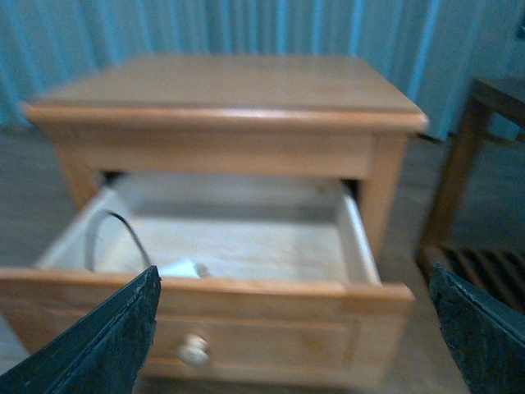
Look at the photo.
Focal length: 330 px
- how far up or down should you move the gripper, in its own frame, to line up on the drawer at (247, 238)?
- down by 22.0 cm
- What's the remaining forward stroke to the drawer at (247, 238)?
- 31.5 cm
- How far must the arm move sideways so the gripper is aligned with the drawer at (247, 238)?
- left by 3.3 cm
